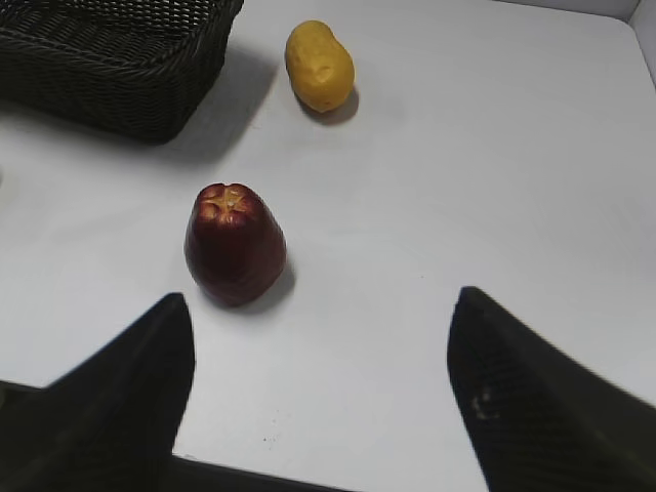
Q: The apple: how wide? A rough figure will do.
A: About 7 centimeters across.
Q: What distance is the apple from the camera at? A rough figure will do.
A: It's 33 centimeters away.
